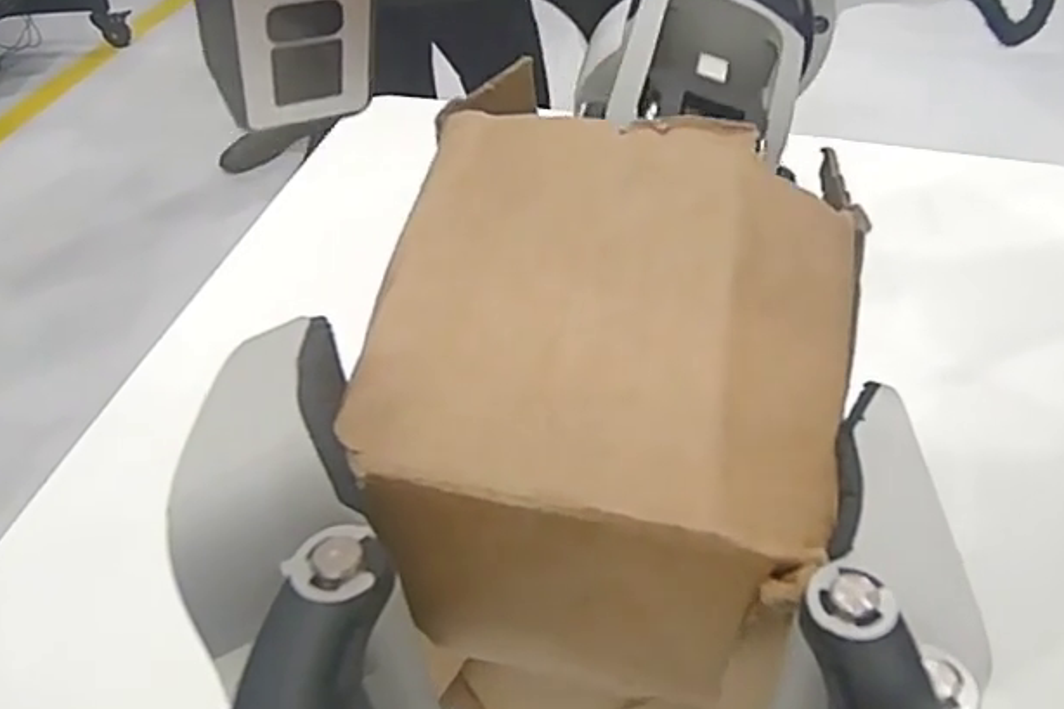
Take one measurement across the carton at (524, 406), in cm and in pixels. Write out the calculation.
Physical span ~ 6.6 cm
Opposite edges: (354, 370), (835, 474)
Apparent span = sqrt((835 - 354)**2 + (474 - 370)**2) = 492 px
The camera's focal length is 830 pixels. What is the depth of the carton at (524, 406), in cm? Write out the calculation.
Depth = focal length * physical span / apparent span = 830 * 6.6 / 492 = 11.1 cm
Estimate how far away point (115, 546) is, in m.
0.394
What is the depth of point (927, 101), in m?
1.900
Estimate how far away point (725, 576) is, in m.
0.106
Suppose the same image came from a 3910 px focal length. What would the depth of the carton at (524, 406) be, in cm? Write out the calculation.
Depth = focal length * physical span / apparent span = 3910 * 6.6 / 492 = 52.5 cm
